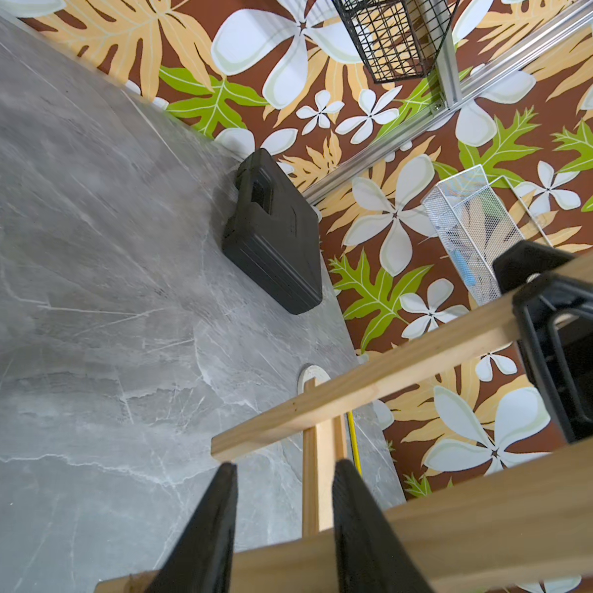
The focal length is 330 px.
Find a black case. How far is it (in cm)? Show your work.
Pixel: (272, 231)
Endpoints: (238, 193), (321, 299)
Apparent size = √((321 - 238)² + (299 - 193)²) = 135 px
Real size ≈ 20.9 cm
Distance = focal length × real size / apparent size = 330 × 20.9 / 135 = 51.1 cm
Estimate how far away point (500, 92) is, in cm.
69.1
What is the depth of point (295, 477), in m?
0.437
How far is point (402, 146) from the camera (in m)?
0.796
